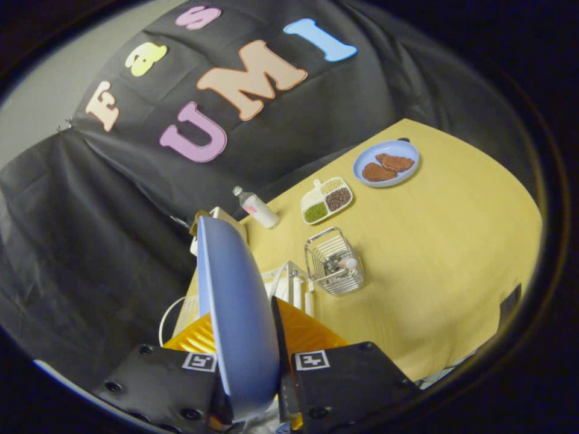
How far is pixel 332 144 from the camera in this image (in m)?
0.830

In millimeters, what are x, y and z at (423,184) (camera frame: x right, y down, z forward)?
(333, -92, 395)

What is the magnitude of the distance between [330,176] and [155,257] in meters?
0.920

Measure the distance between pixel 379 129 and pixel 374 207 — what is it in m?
0.521

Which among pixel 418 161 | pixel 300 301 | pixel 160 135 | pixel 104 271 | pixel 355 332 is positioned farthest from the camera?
pixel 160 135

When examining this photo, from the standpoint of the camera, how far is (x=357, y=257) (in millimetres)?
372

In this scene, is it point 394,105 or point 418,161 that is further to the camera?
point 394,105

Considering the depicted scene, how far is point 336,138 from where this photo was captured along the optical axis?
0.807 m

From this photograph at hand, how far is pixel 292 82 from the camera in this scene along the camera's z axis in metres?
0.630

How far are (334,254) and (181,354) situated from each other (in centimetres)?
35.3

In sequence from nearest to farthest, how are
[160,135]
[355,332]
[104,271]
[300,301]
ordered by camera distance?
[355,332]
[300,301]
[104,271]
[160,135]

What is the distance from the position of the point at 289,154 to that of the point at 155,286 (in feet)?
3.197

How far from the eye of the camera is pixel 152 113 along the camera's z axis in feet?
2.173

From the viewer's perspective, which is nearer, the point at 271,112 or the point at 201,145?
the point at 271,112

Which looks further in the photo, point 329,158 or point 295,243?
point 329,158

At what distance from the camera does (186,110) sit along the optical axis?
2.261ft

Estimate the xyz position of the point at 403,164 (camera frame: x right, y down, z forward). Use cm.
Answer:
(31.4, -16.2, 45.6)

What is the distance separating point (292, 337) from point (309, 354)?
2.4 centimetres

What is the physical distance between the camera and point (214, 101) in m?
0.677

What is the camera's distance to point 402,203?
406 millimetres

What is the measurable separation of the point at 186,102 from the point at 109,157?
62.0 centimetres

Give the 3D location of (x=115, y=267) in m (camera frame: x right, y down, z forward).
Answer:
(-0.783, 0.264, 0.610)

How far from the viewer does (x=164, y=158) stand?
83.5cm
